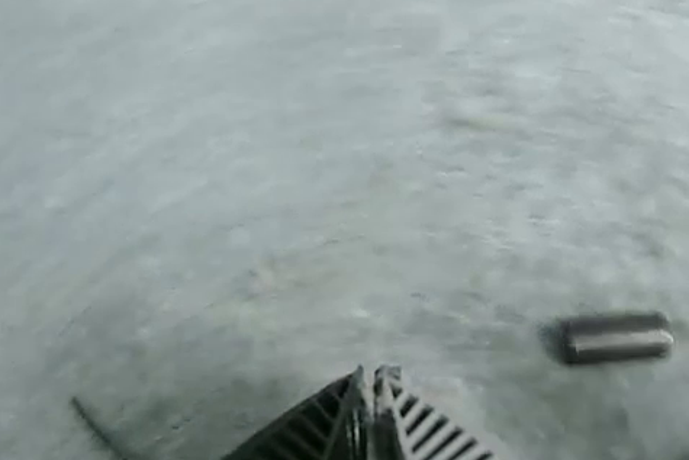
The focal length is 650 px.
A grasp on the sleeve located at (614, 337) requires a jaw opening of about 1.7 cm.
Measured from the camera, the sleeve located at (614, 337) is 22.1 cm away.
